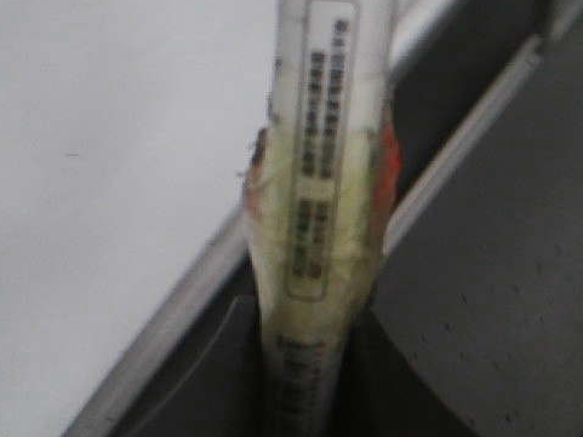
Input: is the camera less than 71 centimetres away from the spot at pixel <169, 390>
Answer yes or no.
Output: yes
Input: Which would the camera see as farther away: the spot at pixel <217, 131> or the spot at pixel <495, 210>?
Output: the spot at pixel <495, 210>
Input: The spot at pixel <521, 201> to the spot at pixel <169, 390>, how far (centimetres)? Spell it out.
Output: eighty-eight centimetres
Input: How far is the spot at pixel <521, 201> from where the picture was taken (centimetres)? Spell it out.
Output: one hundred four centimetres
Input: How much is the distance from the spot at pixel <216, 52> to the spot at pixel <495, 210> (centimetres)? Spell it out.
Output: ninety-one centimetres
